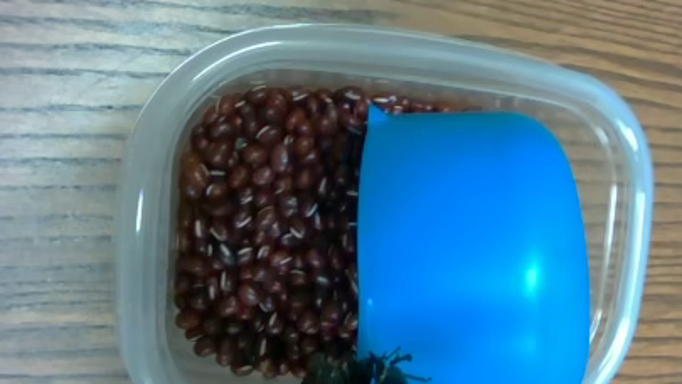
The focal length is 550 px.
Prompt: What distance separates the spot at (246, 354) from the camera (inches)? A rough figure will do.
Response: 6 inches.

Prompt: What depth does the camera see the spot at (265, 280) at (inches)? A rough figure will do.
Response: 6 inches.

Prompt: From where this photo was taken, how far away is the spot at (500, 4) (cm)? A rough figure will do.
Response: 23 centimeters.

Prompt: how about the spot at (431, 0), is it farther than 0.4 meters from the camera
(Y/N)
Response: N.

